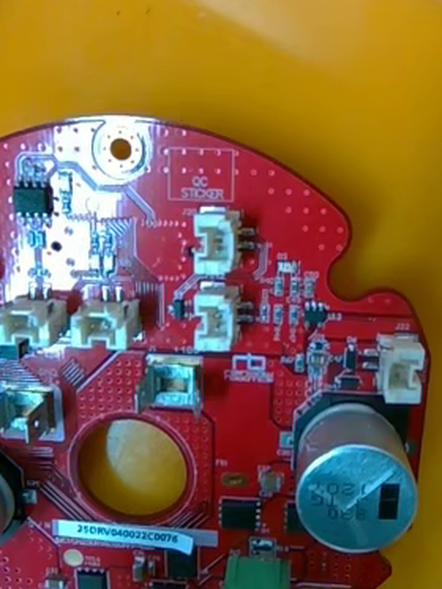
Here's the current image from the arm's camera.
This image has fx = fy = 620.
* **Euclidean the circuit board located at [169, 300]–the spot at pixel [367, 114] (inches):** 1.7
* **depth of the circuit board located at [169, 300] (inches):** 3.7
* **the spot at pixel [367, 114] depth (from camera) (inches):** 3.9
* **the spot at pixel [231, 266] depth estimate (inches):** 3.3
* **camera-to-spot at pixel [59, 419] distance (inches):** 3.9
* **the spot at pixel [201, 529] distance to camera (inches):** 4.0
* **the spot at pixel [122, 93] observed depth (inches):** 4.1
